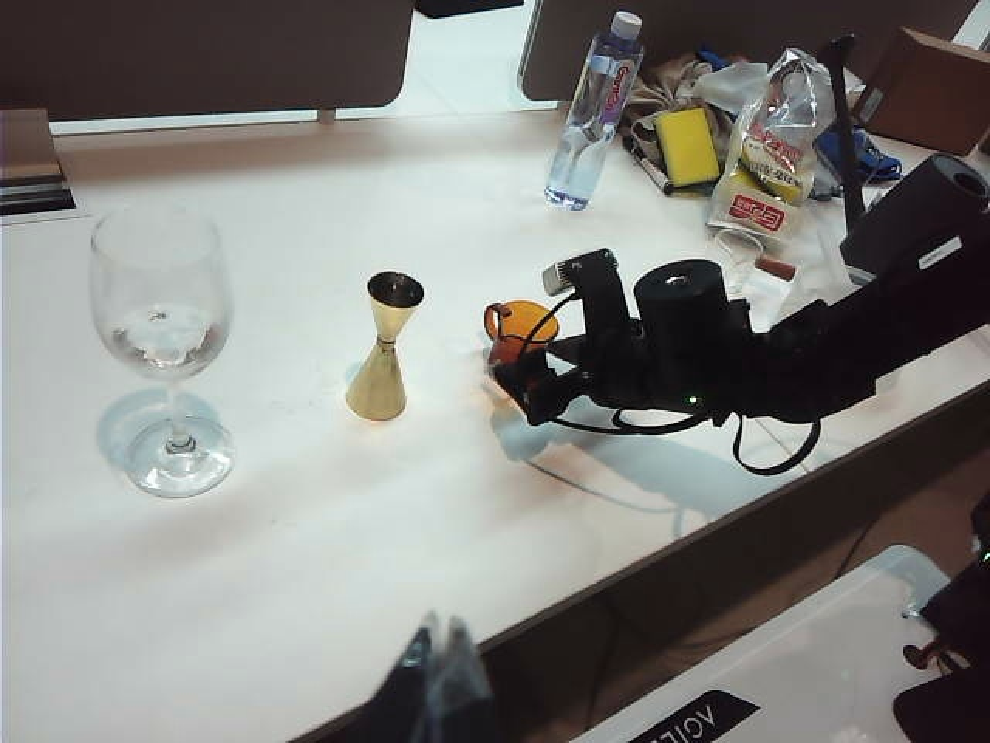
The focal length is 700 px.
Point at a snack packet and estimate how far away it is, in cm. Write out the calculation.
Location: (764, 186)
Edge pixels: (749, 232), (805, 53)
Size in the image = sqrt((805 - 749)**2 + (232 - 53)**2) = 188 px
Physical size ~ 27.1 cm
Distance from the camera = focal length * physical size / size in the image = 700 * 27.1 / 188 = 100.9 cm
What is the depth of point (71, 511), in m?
0.483
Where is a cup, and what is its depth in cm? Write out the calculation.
Location: (511, 321)
Edge pixels: (488, 335), (557, 325)
Size in the image = sqrt((557 - 488)**2 + (335 - 325)**2) = 70 px
Physical size ~ 6.4 cm
Distance from the camera = focal length * physical size / size in the image = 700 * 6.4 / 70 = 64.0 cm
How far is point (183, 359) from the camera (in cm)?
43.5
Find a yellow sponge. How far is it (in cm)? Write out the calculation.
Location: (682, 130)
Edge pixels: (678, 112), (695, 183)
Size in the image = sqrt((695 - 678)**2 + (183 - 112)**2) = 73 px
Physical size ~ 10.4 cm
Distance from the camera = focal length * physical size / size in the image = 700 * 10.4 / 73 = 99.7 cm
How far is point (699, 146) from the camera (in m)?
1.018
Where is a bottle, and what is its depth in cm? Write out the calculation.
Location: (613, 58)
Edge pixels: (573, 102), (618, 117)
Size in the image = sqrt((618 - 573)**2 + (117 - 102)**2) = 47 px
Physical size ~ 5.8 cm
Distance from the camera = focal length * physical size / size in the image = 700 * 5.8 / 47 = 86.4 cm
